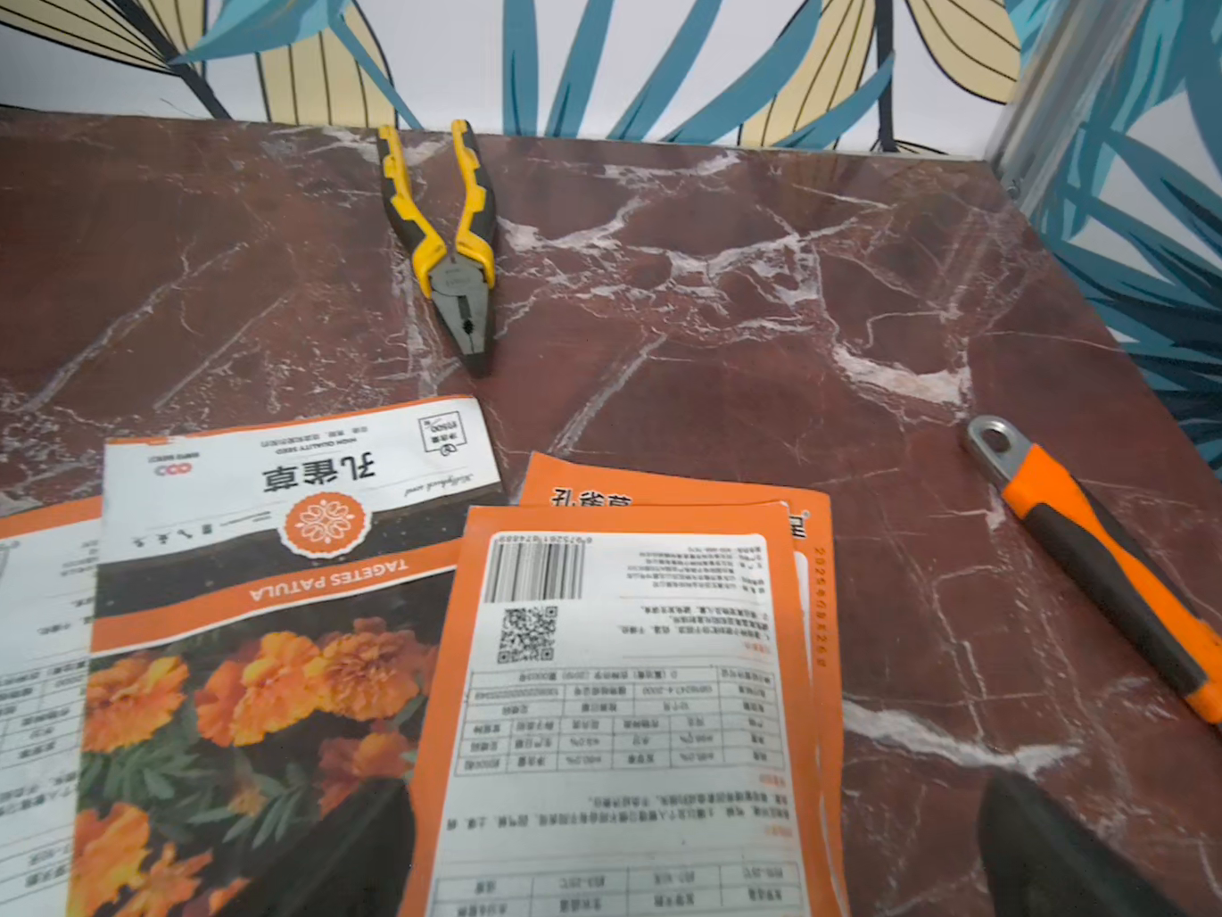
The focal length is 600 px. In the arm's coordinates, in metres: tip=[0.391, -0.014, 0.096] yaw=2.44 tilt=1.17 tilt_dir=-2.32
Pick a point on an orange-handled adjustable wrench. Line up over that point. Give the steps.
Orange-handled adjustable wrench: pixel (1151, 621)
Where the gripper would land: (663, 883)
Offset right in the picture ≈ 0.163 m
Offset up in the picture ≈ 0.072 m
Picture right, in the arm's axes = (cos(yaw), sin(yaw)) = (cos(2.44), sin(2.44)) = (-0.764, 0.645)
Picture up, in the arm's axes = (-sin(yaw), cos(yaw)) = (-0.645, -0.764)
Move = offset right * picture right + offset up * picture up = 0.163 * (-0.764, 0.645) + 0.072 * (-0.645, -0.764) = (-0.171, 0.050) m
New position = tip + move = (0.391, -0.014) + (-0.171, 0.050) = (0.220, 0.036) m
Distance to move = sqrt((-0.171)^2 + 0.050^2) = 0.178 m
Lined up before the move (within 0.02 m)? 0.178 >= 0.02, so no
